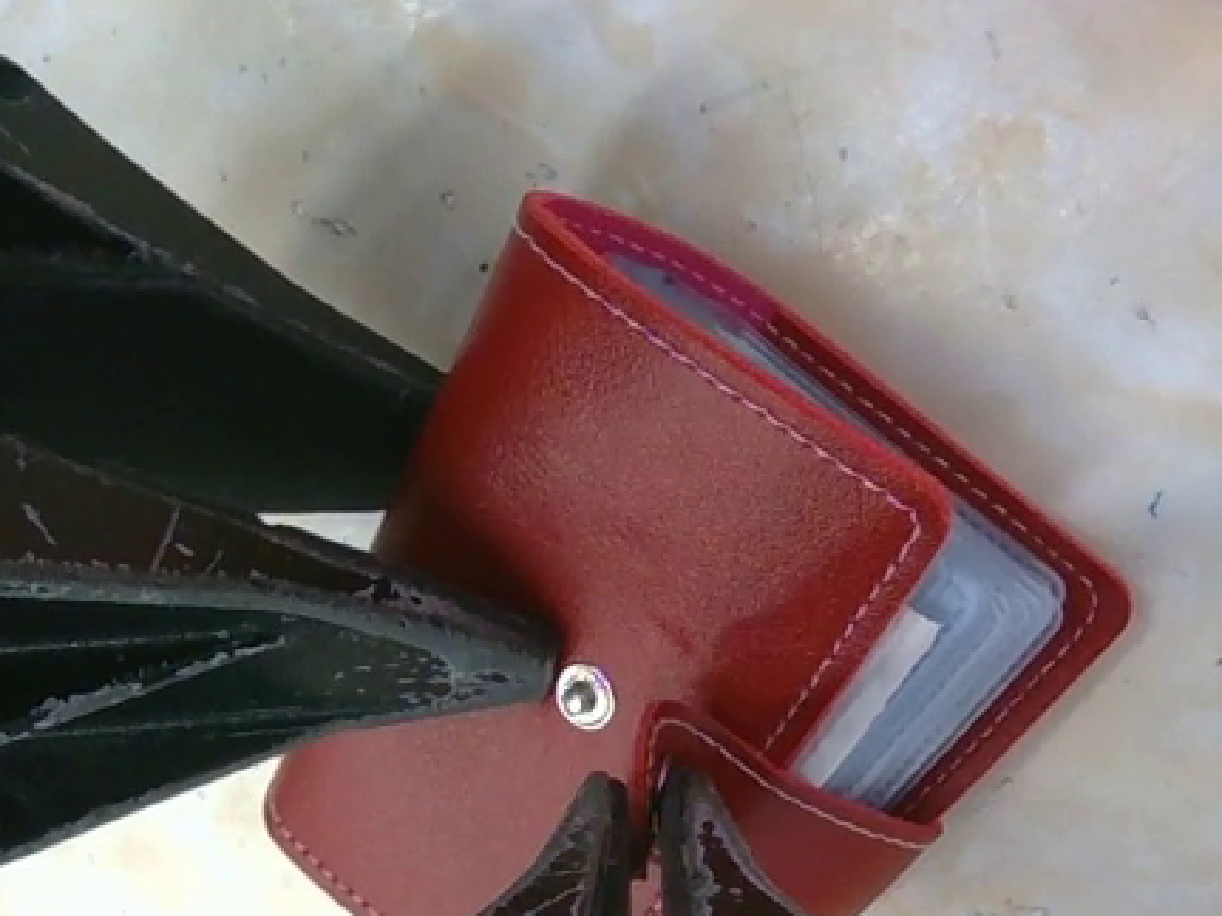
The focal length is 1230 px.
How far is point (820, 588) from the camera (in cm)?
13.4
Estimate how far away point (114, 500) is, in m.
0.114
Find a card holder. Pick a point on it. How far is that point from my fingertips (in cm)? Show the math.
Where the fingertips would meet: pixel (651, 796), depth ≈ 14.9 cm
Card holder: pixel (653, 497), depth ≈ 14.1 cm
Ahead = object depth - fingertip depth = 14.1 - 14.9 = -0.8 cm
Right of the fingertips ≈ 0.0 cm
Down from the fingertips ≈ -3.5 cm
Distance = √(ahead² + right² + down²) = √((-0.8)² + 0.0² + (-3.5)²) = 3.6 cm
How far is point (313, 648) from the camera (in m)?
0.139
